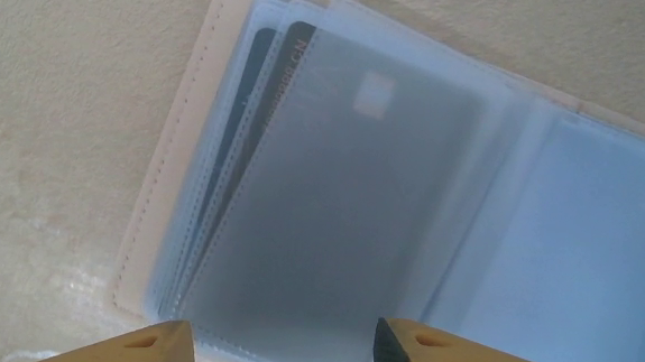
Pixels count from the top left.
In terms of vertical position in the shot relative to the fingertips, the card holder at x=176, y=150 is further up.
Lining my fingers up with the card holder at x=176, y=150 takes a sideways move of 3.2 cm to the left.
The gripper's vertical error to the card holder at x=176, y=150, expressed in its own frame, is 2.3 cm up.
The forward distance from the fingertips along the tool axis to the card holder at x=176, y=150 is 4.9 cm.
